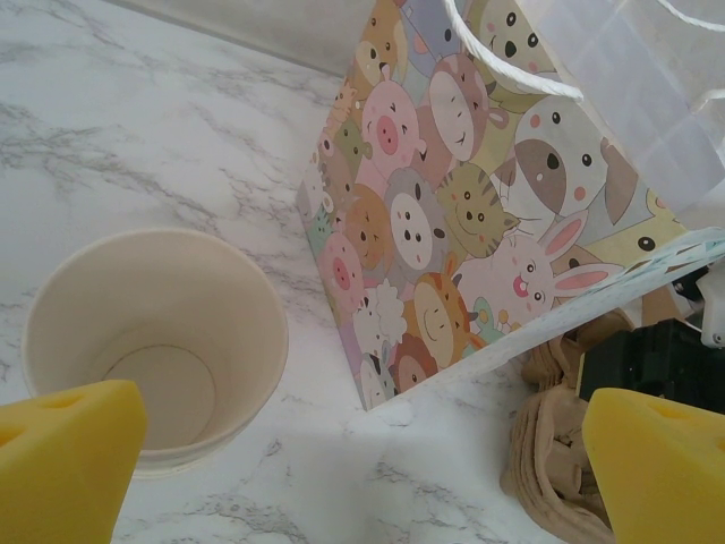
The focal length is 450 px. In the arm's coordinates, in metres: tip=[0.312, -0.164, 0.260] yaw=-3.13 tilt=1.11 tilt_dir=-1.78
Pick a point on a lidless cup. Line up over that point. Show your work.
Lidless cup: pixel (159, 340)
Where the gripper would land: (215, 492)
Offset right in the image ≈ -0.052 m
Offset up in the image ≈ 0.068 m
Image right, in the arm's axes = (cos(yaw), sin(yaw)) = (cos(-3.13), sin(-3.13)) = (-1.000, -0.012)
Image up, in the arm's axes = (-sin(yaw), cos(yaw)) = (0.012, -1.000)
Move = offset right × image right + offset up × image up = -0.052 × (-1.000, -0.012) + 0.068 × (0.012, -1.000) = (0.053, -0.067) m
Goal = tip + move = (0.312, -0.164) + (0.053, -0.067) = (0.365, -0.231) m
Length of the move = √(0.053² + (-0.067)²) = 0.085 m
Lined up before the move (within 0.02 m)? 0.085 ≥ 0.02, so no
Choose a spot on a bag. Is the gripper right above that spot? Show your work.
Bag: pixel (453, 227)
Where the gripper would land: (215, 492)
Offset right in the image ≈ 0.082 m
Offset up in the image ≈ 0.122 m
Image right, in the arm's axes = (cos(yaw), sin(yaw)) = (cos(-3.13), sin(-3.13)) = (-1.000, -0.012)
Image up, in the arm's axes = (-sin(yaw), cos(yaw)) = (0.012, -1.000)
Move = offset right × image right + offset up × image up = 0.082 × (-1.000, -0.012) + 0.122 × (0.012, -1.000) = (-0.081, -0.123) m
Goal = tip + move = (0.312, -0.164) + (-0.081, -0.123) = (0.231, -0.287) m
Length of the move = √((-0.081)² + (-0.123)²) = 0.147 m
Lined up (within 0.02 m)? 0.147 ≥ 0.02, so no
